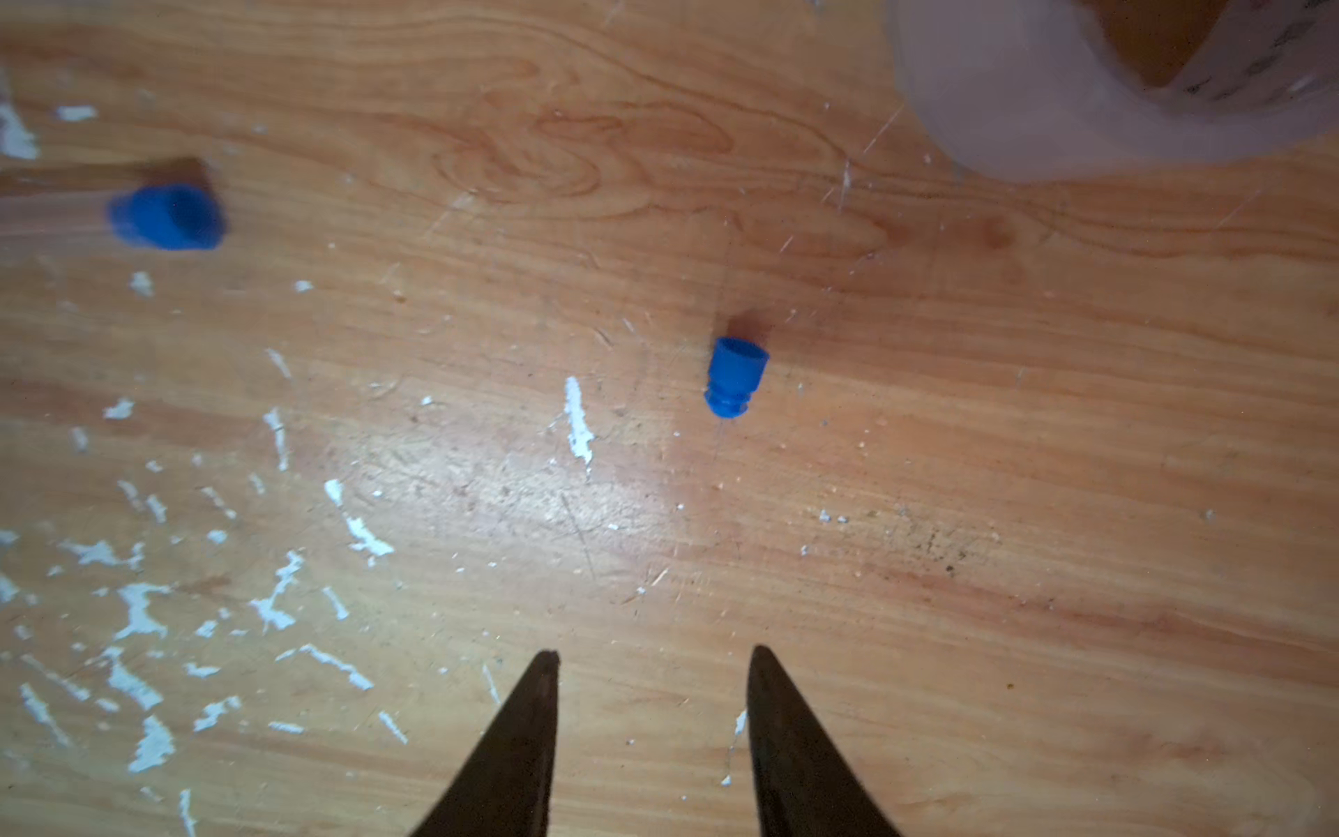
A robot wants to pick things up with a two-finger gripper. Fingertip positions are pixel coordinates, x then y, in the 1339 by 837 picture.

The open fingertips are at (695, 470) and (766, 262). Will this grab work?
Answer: Yes

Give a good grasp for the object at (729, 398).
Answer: [[672, 353], [785, 394]]

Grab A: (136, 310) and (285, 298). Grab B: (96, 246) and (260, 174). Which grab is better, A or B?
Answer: B

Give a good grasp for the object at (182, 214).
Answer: [[149, 142], [205, 291]]

